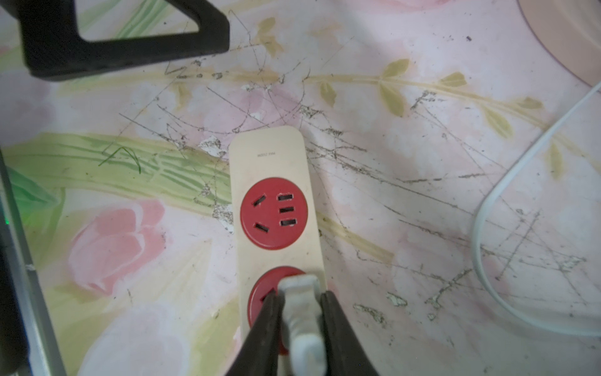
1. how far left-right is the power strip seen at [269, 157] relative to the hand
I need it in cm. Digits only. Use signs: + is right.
-1.7
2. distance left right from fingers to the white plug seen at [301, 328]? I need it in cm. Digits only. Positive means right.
0.1
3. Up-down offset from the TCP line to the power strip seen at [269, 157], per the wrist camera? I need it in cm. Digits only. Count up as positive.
4.6
